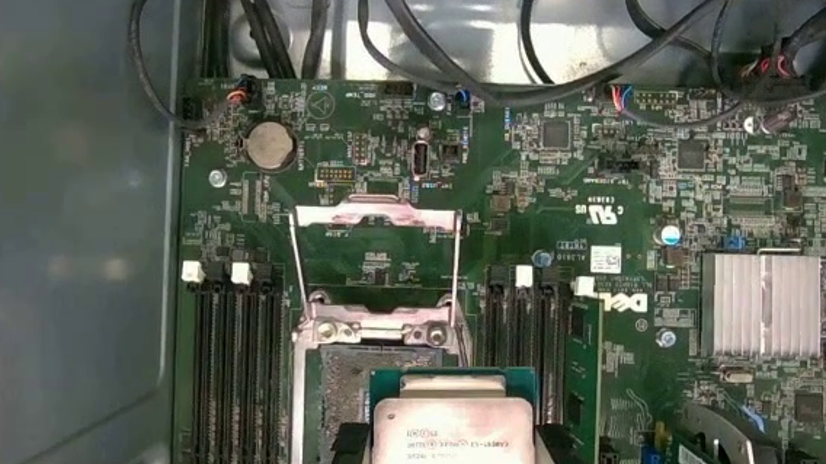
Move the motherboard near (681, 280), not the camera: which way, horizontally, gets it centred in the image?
left

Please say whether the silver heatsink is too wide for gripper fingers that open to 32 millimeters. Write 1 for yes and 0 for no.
1

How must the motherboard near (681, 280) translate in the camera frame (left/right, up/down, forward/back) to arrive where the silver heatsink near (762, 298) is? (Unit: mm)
right: 29, down: 7, back: 10

